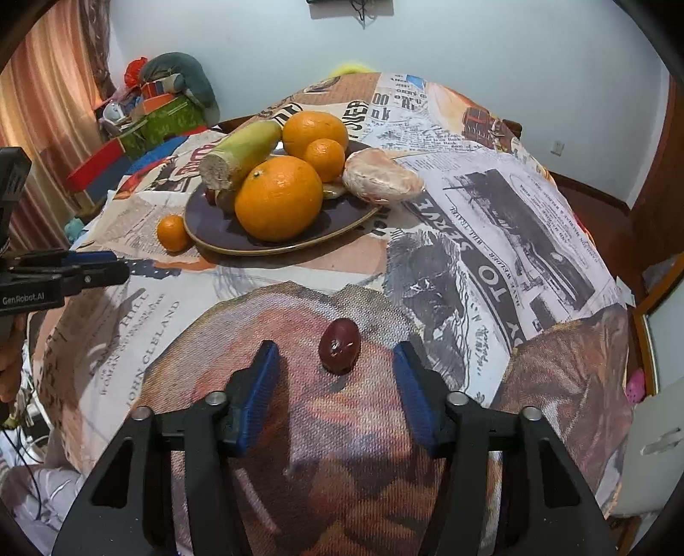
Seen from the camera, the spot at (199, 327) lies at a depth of 14.8 cm.
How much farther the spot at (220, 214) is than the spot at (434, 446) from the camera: 15.6 cm.
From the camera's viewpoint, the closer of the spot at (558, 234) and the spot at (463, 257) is the spot at (463, 257).
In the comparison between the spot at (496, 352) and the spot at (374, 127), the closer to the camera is the spot at (496, 352).
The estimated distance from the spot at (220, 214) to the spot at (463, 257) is 20.1 cm.
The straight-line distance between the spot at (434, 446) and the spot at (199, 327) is 14.3 cm.
